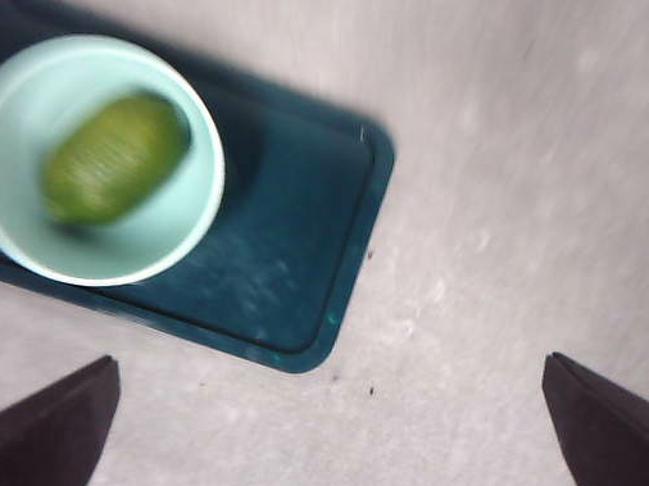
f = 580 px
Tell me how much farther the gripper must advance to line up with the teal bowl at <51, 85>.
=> 19.5cm
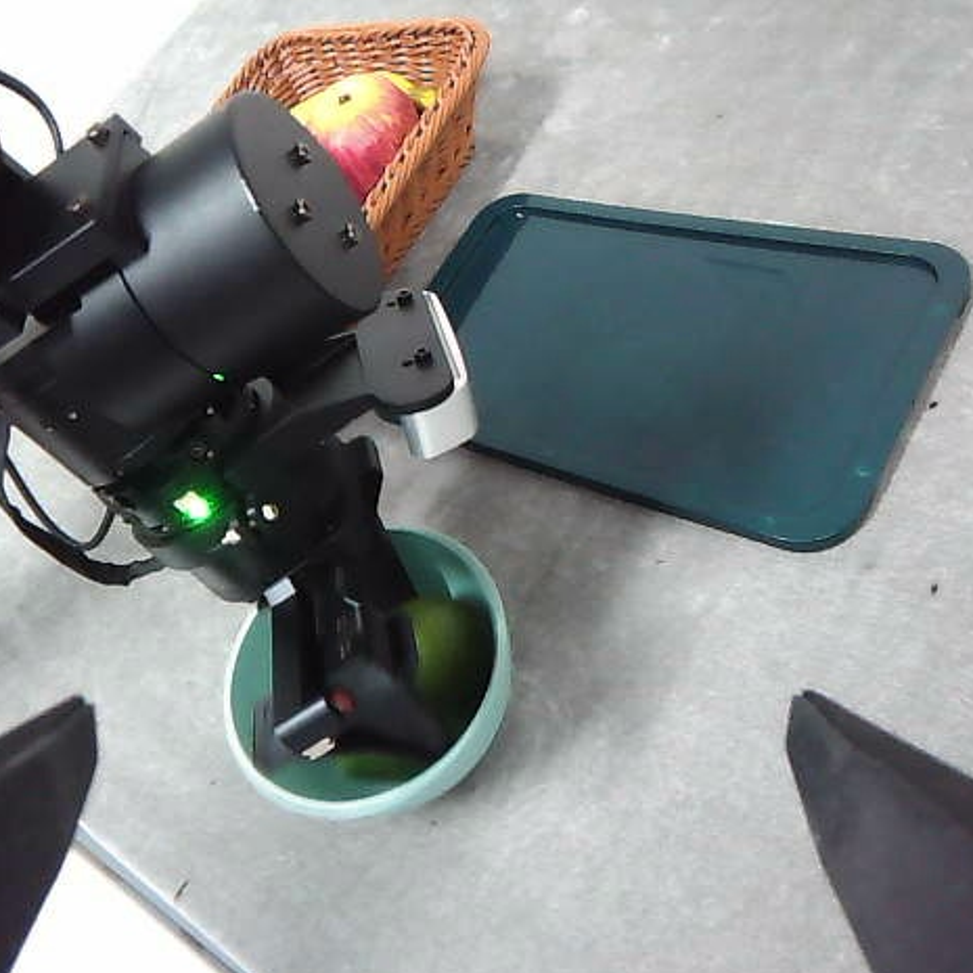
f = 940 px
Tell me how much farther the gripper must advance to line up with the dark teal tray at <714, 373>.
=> 32.4cm
